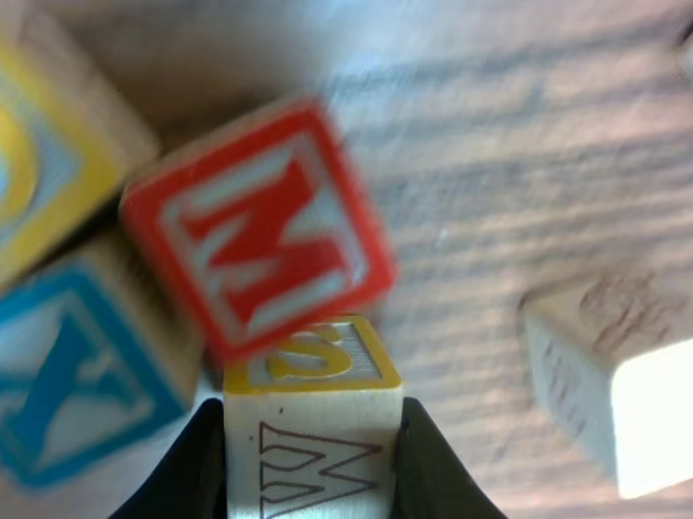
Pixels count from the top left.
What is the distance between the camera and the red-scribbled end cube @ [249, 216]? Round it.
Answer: I'd estimate 6 cm.
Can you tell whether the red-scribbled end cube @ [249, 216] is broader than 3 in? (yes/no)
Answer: no
